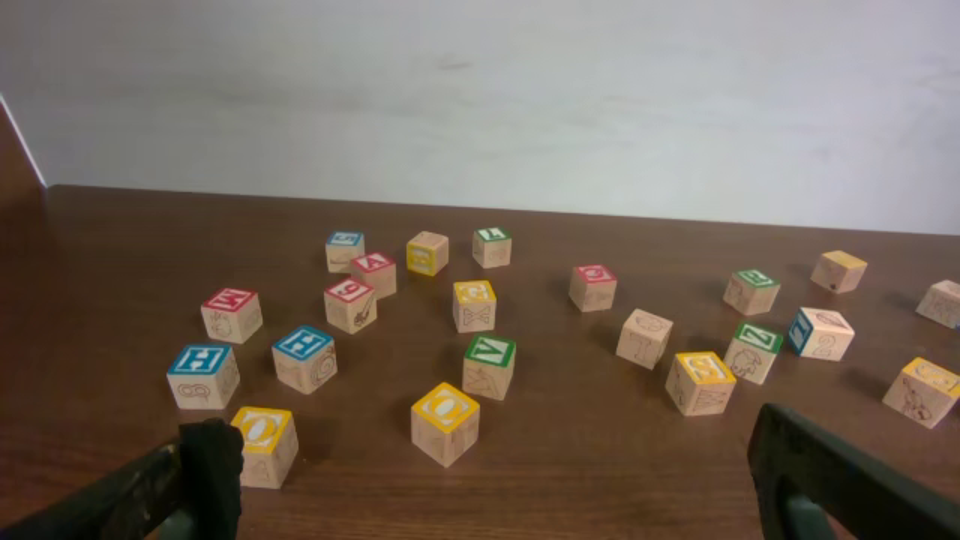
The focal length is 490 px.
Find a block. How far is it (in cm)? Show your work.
Location: (444, 413)
Edges: (423, 451), (465, 394)
Span in pixels = sqrt((465 - 423)^2 + (451 - 394)^2) = 71 px
Real span: about 4.2 cm
Distance = focal length * real span / span in pixels = 490 * 4.2 / 71 = 29.0 cm
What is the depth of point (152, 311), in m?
0.41
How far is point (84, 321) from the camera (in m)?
0.39
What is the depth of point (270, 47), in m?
0.54
